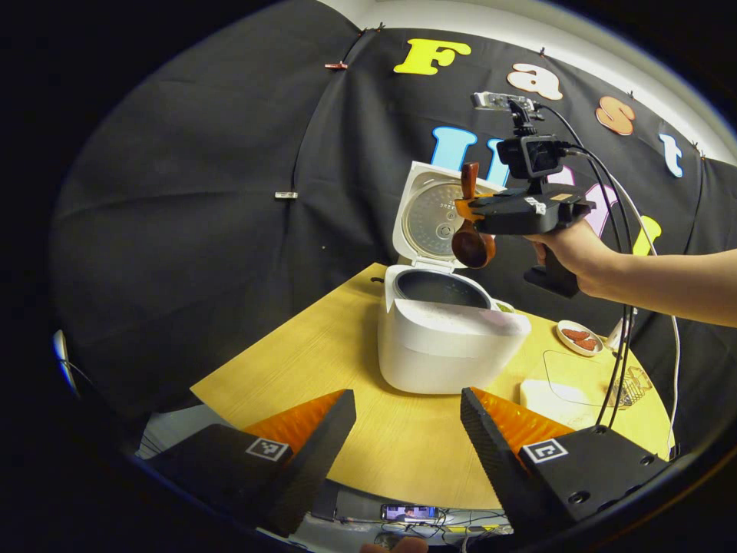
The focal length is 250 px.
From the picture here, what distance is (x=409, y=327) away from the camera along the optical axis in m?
0.31

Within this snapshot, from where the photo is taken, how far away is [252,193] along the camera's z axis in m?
0.75

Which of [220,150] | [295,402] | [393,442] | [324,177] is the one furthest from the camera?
[324,177]

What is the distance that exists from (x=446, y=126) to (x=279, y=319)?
1.16m

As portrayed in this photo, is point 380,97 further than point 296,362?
Yes

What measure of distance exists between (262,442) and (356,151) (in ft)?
3.25

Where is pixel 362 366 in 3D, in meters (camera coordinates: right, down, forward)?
(-0.015, 0.189, 0.428)

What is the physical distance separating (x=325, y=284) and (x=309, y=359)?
2.291 feet

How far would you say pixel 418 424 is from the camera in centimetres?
30.7

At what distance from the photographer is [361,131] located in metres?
0.80

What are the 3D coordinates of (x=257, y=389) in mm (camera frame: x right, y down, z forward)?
(-185, 198, 325)

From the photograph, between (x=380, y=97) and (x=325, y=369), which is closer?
(x=325, y=369)

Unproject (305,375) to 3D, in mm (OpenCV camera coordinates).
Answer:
(-114, 188, 380)

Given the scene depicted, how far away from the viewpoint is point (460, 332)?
29.6cm

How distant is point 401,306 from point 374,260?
2.284 ft

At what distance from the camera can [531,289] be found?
0.78m

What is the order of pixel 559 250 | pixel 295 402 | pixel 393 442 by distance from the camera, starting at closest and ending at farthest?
1. pixel 559 250
2. pixel 393 442
3. pixel 295 402

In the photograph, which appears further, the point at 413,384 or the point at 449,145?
the point at 449,145

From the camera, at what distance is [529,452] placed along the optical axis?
51 millimetres

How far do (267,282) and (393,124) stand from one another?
870 mm

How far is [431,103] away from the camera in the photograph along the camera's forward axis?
67.4cm

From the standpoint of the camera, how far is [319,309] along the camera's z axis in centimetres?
59.7

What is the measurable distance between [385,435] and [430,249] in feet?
1.45
